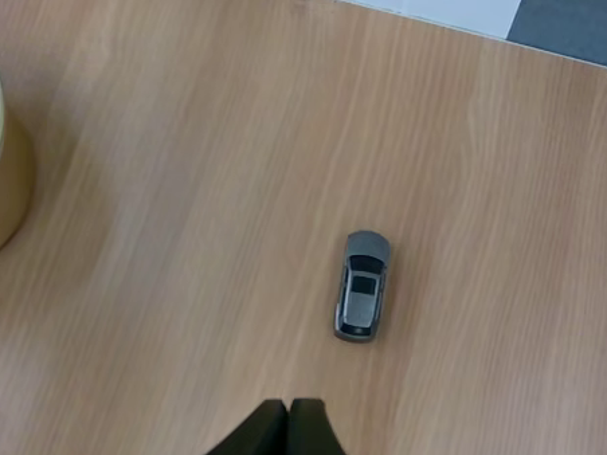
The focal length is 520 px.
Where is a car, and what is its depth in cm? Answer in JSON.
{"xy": [364, 263], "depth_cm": 30.8}
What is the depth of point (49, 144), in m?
0.34
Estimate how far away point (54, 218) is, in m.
0.33
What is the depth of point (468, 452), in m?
0.30
